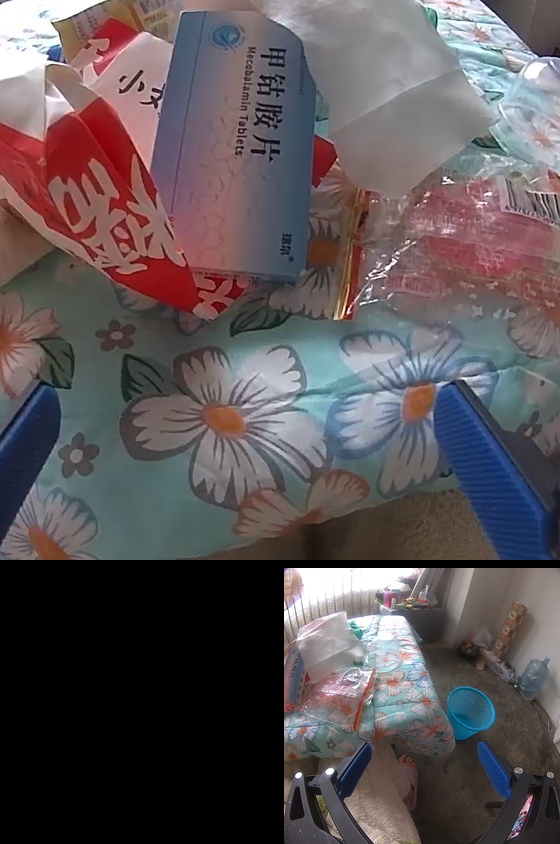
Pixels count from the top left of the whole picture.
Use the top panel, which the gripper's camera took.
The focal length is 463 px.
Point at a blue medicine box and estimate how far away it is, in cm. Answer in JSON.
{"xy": [233, 146], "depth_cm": 19.7}
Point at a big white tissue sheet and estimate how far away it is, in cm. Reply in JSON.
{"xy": [361, 41], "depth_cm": 21.4}
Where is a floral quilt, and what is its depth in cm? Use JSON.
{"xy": [241, 431], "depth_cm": 16.4}
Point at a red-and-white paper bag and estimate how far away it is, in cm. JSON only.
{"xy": [90, 199], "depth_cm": 14.8}
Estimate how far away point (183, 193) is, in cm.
19.4
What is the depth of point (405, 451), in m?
0.158
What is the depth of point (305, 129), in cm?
19.8
